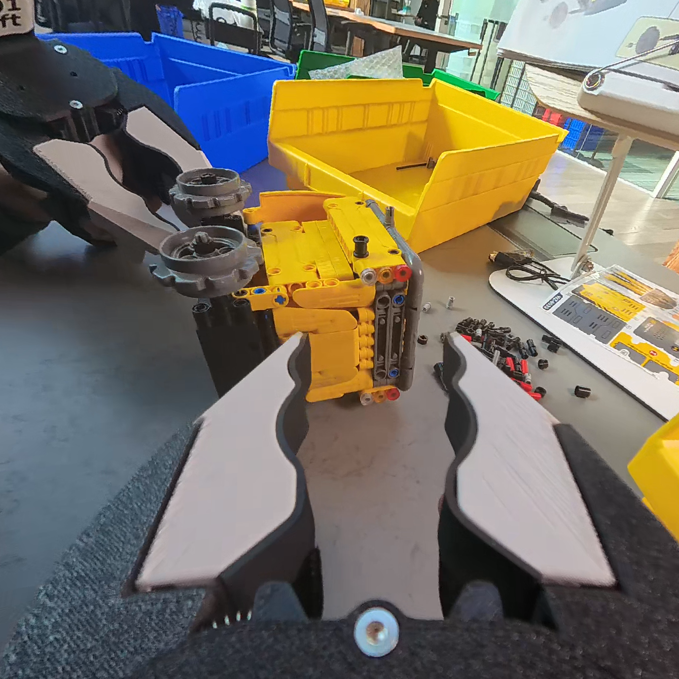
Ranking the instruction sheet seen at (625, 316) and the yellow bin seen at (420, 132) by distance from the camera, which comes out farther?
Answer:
My answer is the yellow bin.
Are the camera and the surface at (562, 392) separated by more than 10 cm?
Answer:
yep
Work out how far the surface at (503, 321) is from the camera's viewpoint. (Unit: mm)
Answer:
Close to 329 mm.
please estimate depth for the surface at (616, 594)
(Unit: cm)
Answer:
Depth: 5.2 cm.
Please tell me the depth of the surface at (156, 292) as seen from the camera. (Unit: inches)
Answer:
It's about 12.5 in away.
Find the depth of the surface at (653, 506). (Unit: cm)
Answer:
Looks like 16.5 cm.
